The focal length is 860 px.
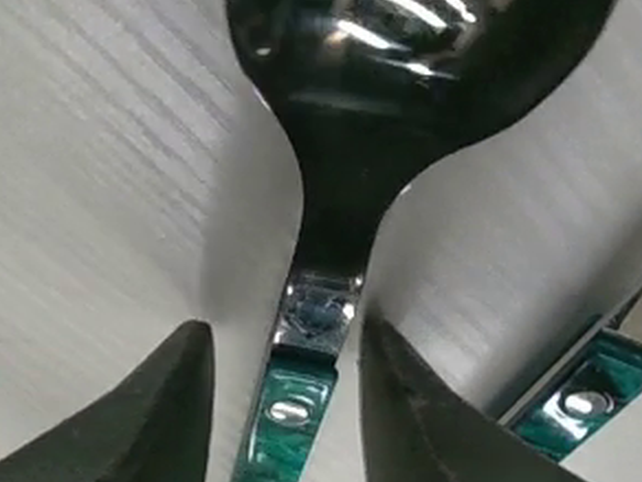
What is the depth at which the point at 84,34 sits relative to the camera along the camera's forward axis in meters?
0.12

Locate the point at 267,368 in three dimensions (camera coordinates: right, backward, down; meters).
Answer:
(-0.009, -0.141, 0.021)

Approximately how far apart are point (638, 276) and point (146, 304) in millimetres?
82

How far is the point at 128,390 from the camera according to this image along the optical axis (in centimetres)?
10.8

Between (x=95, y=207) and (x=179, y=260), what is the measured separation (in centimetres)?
1.6

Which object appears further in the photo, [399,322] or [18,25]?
[399,322]

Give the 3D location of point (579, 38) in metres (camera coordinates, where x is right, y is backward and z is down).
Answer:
(0.031, -0.102, -0.024)

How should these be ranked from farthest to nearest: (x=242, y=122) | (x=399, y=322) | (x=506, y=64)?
(x=399, y=322) > (x=242, y=122) > (x=506, y=64)

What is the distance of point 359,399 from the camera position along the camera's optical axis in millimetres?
159

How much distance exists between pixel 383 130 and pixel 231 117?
25 millimetres

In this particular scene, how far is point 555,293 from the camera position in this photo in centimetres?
13.6

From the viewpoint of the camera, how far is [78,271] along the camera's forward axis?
14.9 cm

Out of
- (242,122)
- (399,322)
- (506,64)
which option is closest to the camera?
(506,64)

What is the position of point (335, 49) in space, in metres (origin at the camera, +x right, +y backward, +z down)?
(0.002, -0.100, -0.022)

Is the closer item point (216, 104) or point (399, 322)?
point (216, 104)

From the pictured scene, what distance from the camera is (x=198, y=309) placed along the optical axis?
151 millimetres

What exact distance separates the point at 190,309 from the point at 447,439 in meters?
0.07

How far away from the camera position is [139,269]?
0.15 m

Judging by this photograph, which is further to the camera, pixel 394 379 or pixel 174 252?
pixel 174 252

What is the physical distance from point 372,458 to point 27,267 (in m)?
0.07

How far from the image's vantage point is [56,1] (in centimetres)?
11.3

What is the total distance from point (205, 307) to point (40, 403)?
5.2cm

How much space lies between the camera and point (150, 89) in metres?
0.12
